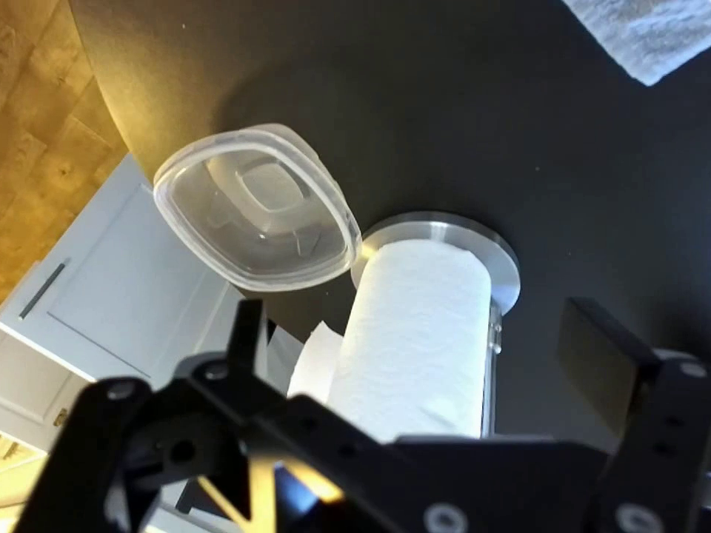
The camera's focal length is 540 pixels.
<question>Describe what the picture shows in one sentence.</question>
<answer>An open black gripper is above a dark tabletop with a roll of white paper towels on a metal stand, a clear plastic container and part of a light-coloured cloth, with white cabinets and a wooden floor beyond.</answer>
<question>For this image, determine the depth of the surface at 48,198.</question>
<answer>176.4 centimetres.</answer>
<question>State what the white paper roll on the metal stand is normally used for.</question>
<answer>Wiping up spills and drying hands</answer>
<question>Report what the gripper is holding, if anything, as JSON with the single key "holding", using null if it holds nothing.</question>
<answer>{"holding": null}</answer>
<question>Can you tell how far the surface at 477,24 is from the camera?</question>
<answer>37.9 centimetres.</answer>
